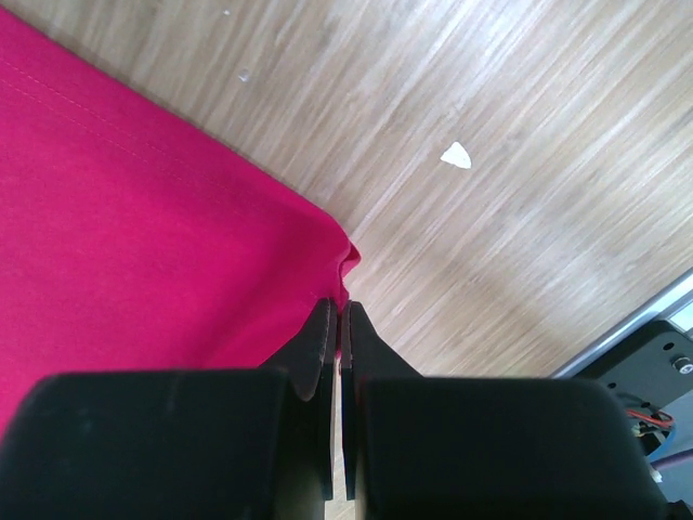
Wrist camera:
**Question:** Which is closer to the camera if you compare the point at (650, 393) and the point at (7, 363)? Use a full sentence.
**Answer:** Weighing the point at (650, 393) against the point at (7, 363) for camera distance, the nearer is the point at (7, 363).

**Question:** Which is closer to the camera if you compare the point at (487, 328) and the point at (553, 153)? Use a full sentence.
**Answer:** Weighing the point at (487, 328) against the point at (553, 153) for camera distance, the nearer is the point at (553, 153).

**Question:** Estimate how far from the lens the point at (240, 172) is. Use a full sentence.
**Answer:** The point at (240, 172) has a depth from the camera of 16.6 centimetres.

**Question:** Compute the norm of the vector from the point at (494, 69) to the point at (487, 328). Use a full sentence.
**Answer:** The point at (487, 328) lies at a distance from the point at (494, 69) of about 13.8 centimetres.

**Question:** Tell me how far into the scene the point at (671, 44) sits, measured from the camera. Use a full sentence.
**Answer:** The range from the camera to the point at (671, 44) is 16.0 centimetres.

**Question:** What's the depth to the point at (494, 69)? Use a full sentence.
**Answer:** The point at (494, 69) lies at roughly 15.8 centimetres from the camera.

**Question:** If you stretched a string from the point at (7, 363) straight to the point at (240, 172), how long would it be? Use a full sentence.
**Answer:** The Euclidean distance from the point at (7, 363) to the point at (240, 172) measures 16.1 centimetres.

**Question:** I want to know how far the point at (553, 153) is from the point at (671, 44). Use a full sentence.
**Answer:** The Euclidean distance from the point at (553, 153) to the point at (671, 44) measures 5.4 centimetres.

